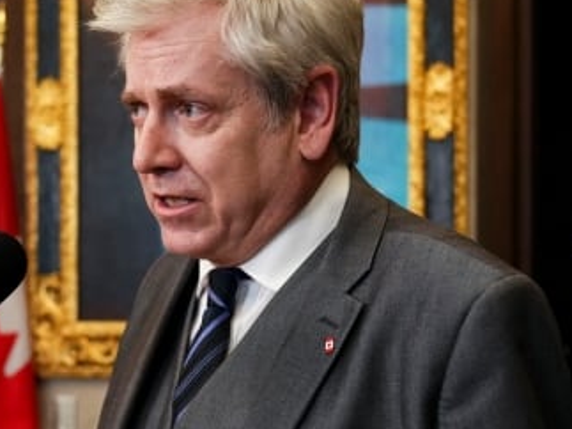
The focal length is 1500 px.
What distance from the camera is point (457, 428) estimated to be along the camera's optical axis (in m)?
1.36

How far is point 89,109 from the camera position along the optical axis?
12.6ft

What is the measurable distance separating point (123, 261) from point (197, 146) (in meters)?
2.37

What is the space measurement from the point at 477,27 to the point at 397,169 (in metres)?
0.43

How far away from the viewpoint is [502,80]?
417 cm

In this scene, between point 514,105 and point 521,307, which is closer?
point 521,307

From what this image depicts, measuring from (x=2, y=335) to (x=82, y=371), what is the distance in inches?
9.8

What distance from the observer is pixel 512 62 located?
417 cm

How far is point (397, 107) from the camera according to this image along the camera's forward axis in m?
3.69

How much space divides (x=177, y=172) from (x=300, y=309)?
184 mm

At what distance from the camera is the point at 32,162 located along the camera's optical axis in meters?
3.88

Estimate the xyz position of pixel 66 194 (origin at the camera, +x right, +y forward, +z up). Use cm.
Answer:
(-57, 385, 5)

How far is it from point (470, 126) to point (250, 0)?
2.31 meters

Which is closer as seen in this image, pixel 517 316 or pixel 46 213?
pixel 517 316

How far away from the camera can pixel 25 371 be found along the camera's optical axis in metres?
3.72

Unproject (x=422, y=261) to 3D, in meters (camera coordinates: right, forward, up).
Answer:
(0.13, 1.46, -0.05)

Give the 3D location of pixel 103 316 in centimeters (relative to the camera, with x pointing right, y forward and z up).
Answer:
(-47, 384, -26)

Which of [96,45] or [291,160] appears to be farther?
[96,45]

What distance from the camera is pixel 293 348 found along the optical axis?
1457 mm

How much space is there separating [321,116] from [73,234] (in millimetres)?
2398

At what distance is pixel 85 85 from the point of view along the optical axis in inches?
152
